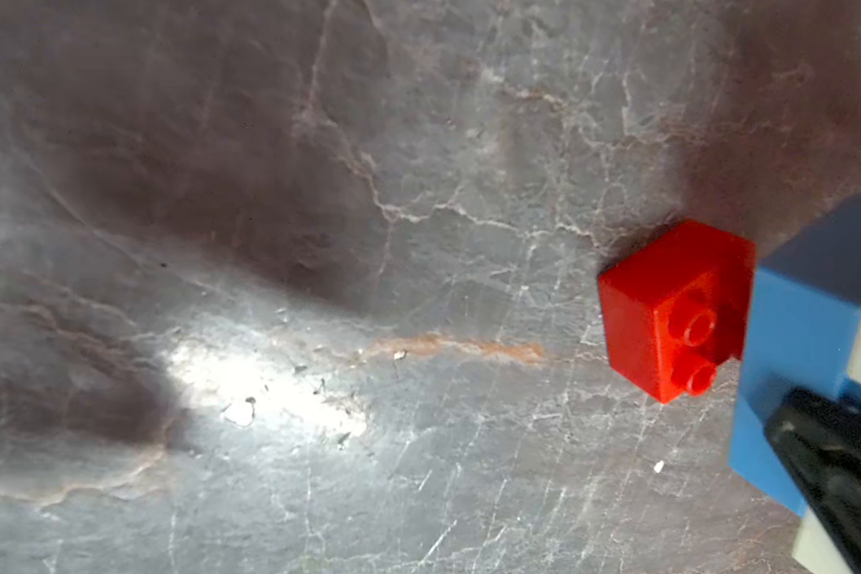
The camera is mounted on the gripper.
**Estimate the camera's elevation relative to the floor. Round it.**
The camera is at 10 centimeters.

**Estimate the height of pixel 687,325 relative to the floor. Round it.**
It's 2 centimeters up.

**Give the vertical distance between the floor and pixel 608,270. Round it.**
It's 0 centimeters up.

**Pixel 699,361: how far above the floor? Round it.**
It's 2 centimeters up.

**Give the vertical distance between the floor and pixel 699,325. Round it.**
Its height is 2 centimeters.

